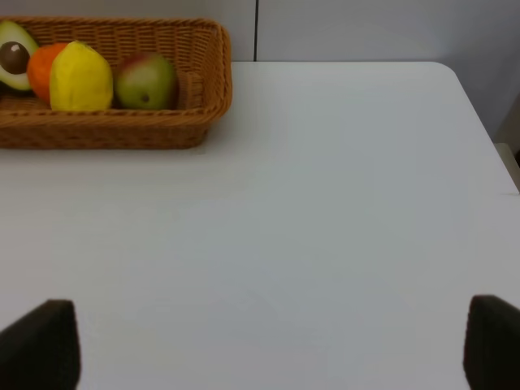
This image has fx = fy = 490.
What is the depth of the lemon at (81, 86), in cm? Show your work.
True size: about 7.2 cm
Edges: (81, 43), (81, 110)
Size in the image = 110 - 43 = 67 px
Distance from the camera = focal length * true size / size in the image = 490 * 7.2 / 67 = 52.7 cm
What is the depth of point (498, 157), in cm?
56.6
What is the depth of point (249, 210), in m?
0.495
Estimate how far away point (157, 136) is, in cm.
53.2
